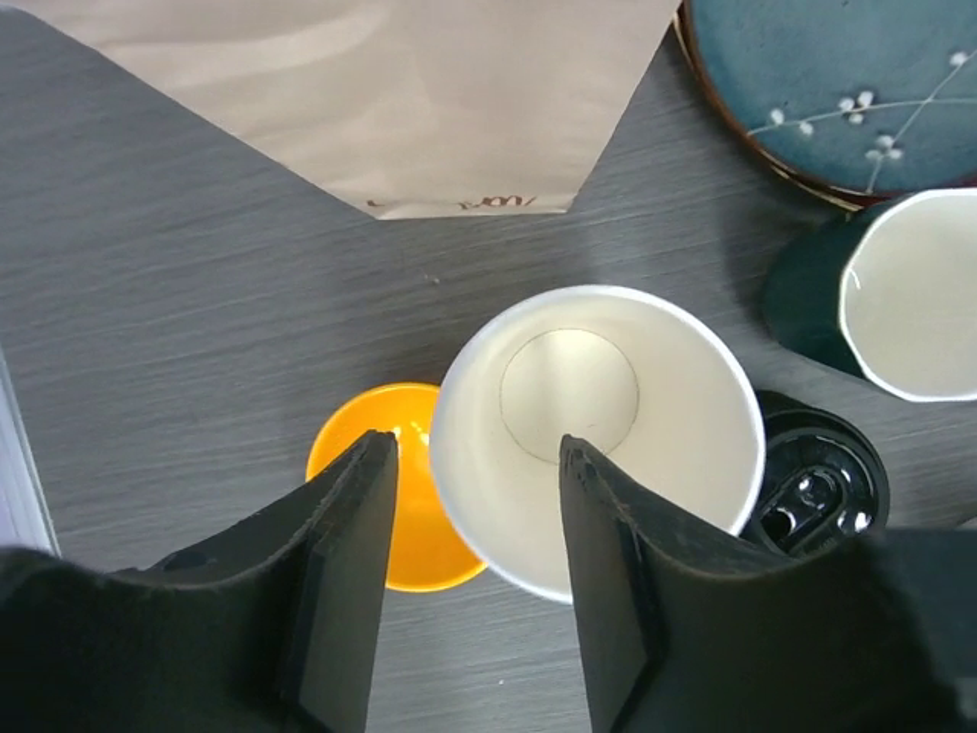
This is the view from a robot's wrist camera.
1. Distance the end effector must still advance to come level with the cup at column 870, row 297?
Roughly 14.0 centimeters
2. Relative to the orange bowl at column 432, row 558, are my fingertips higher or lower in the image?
Higher
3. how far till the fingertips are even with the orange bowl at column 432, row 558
Roughly 4.9 centimeters
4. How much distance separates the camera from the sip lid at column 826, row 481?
Roughly 28.7 centimeters
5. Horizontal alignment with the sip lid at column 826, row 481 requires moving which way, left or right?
Right
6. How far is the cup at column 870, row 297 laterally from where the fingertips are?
20.0 centimeters to the right
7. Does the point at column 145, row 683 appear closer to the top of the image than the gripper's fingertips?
No
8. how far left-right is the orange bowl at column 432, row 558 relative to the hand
2.8 centimeters to the left
